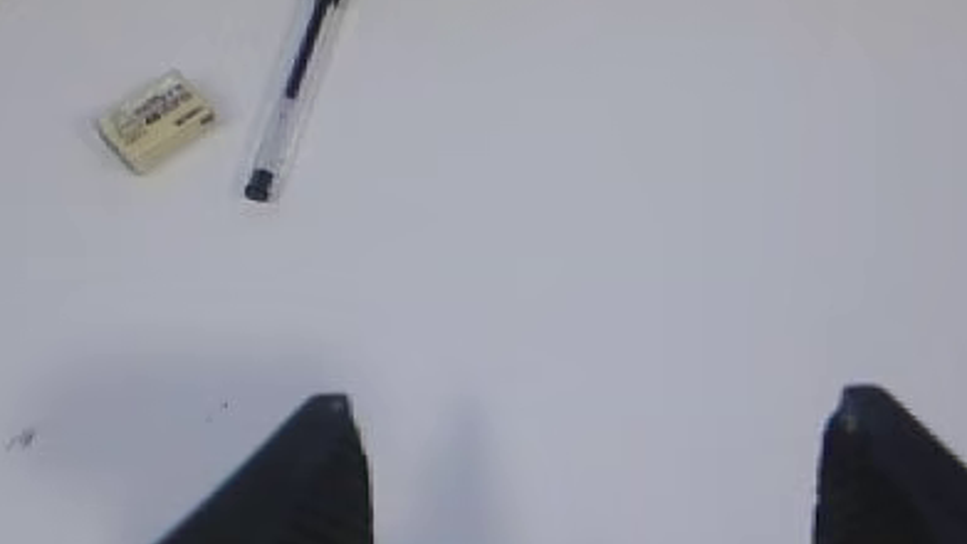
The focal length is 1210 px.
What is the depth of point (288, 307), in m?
0.392
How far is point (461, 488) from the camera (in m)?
0.371
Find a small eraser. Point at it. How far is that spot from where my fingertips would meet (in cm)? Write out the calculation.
Where the fingertips would meet: at (589, 425), depth ≈ 12.1 cm
Small eraser: at (164, 117), depth ≈ 40.5 cm
Forward = object depth − fingertip depth = 40.5 − 12.1 = 28.4 cm
Right of the fingertips ≈ -14.4 cm
Down from the fingertips ≈ -4.3 cm
Straight-line distance = √(forward² + right² + down²) = √(28.4² + (-14.4)² + (-4.3)²) = 32.1 cm
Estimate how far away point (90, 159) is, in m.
0.406
